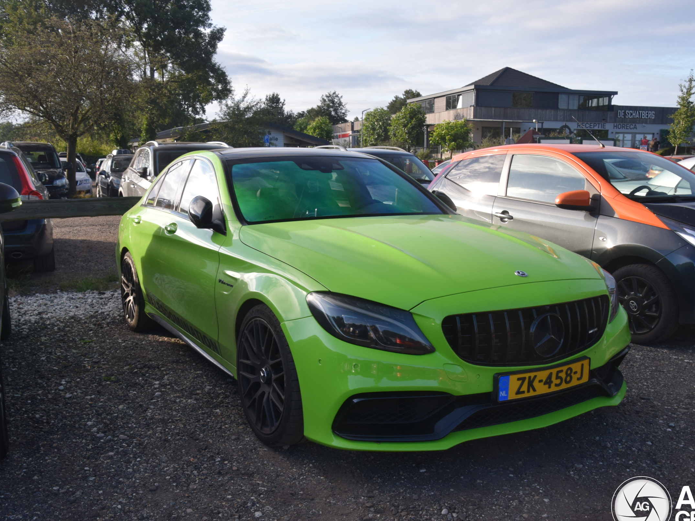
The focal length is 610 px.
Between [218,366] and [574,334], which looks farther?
[218,366]

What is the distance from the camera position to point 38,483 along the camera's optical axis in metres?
2.75

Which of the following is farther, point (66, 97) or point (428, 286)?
point (66, 97)

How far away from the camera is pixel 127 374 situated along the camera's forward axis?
4158 mm

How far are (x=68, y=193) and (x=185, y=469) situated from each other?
16.4 m

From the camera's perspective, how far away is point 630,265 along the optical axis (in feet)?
16.0

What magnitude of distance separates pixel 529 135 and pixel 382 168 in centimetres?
1673

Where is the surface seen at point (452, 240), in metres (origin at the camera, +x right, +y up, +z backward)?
(0.57, 0.11, -3.30)

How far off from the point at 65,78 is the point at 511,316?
21256mm

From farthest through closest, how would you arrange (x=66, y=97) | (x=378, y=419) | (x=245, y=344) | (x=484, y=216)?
(x=66, y=97)
(x=484, y=216)
(x=245, y=344)
(x=378, y=419)

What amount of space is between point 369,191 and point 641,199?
250 centimetres

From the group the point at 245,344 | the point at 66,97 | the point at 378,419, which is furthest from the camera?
the point at 66,97

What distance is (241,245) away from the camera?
3334mm

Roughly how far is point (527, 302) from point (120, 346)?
10.9 ft

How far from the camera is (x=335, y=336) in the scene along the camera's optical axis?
261cm

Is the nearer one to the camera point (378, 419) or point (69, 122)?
point (378, 419)

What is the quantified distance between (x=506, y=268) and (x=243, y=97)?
1180 inches

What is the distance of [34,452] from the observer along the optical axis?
3044 mm

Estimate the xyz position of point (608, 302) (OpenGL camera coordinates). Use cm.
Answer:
(132, -21, -309)

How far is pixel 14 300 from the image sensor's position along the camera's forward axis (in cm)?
629

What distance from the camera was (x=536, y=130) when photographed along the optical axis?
57.5 metres

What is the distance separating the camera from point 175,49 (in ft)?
150

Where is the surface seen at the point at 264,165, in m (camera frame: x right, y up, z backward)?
(-0.55, 0.62, -4.03)
